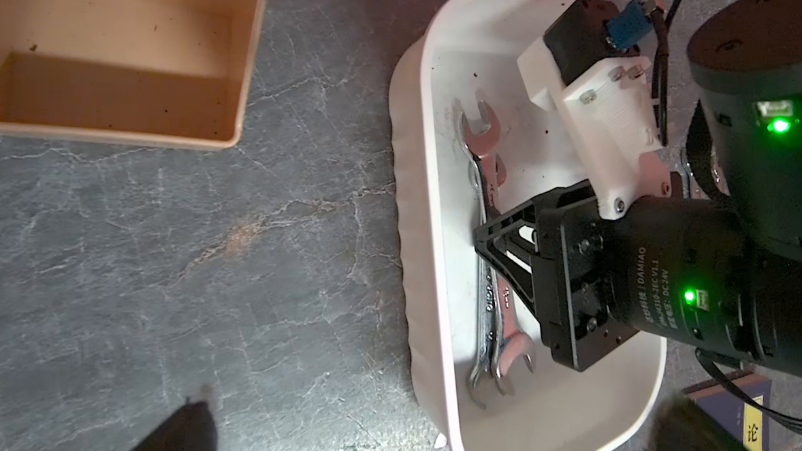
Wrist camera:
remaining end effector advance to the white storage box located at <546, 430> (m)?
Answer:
Looks like 0.11 meters.
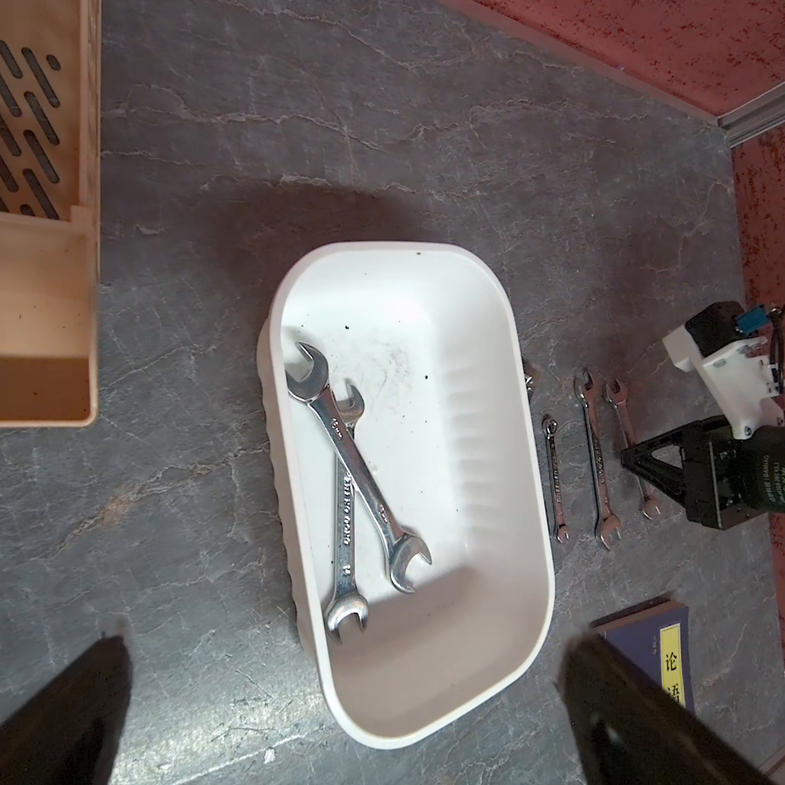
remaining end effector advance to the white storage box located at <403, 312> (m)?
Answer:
Looks like 0.26 meters.
